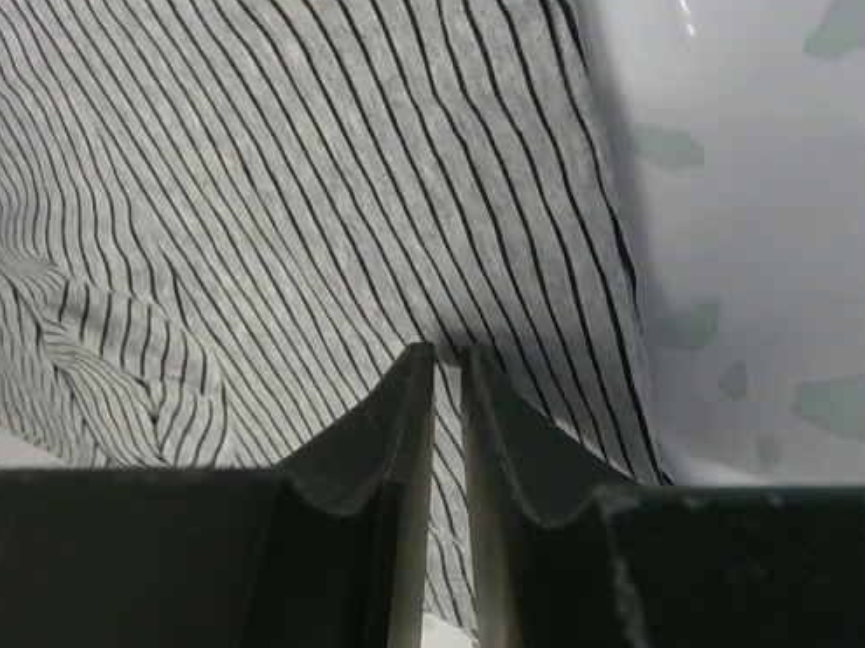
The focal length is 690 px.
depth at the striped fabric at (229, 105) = 5.6 inches
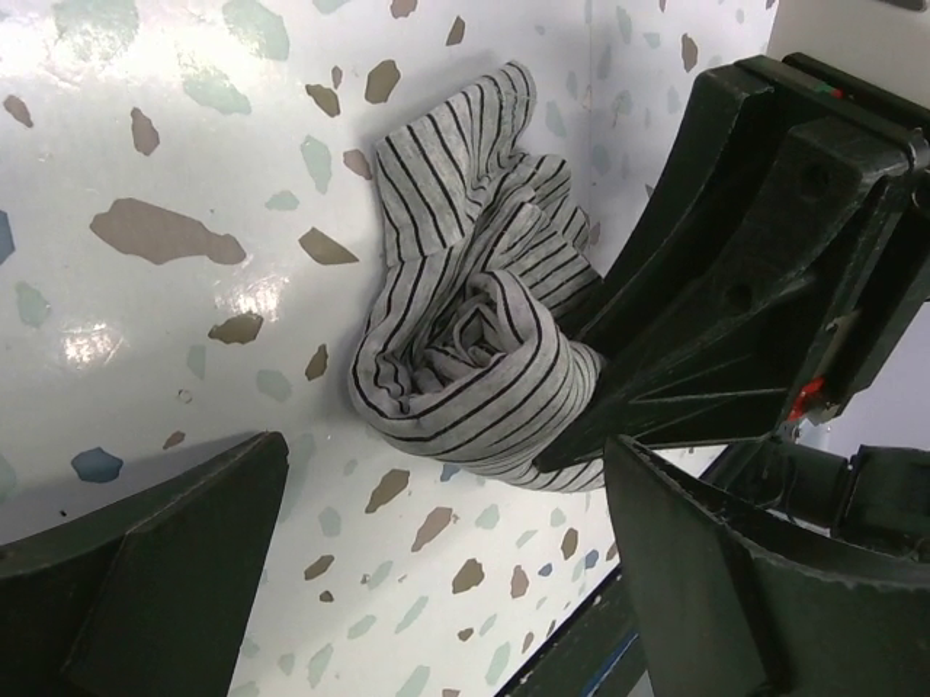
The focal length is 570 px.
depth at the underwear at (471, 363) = 6.5 inches
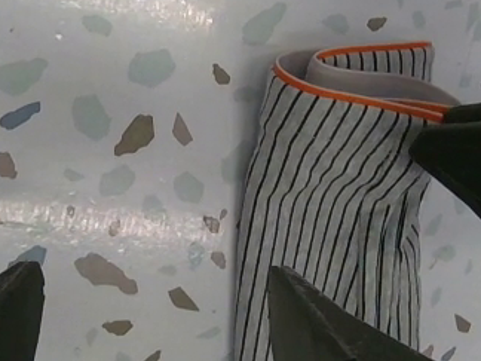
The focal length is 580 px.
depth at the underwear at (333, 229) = 10.1 inches
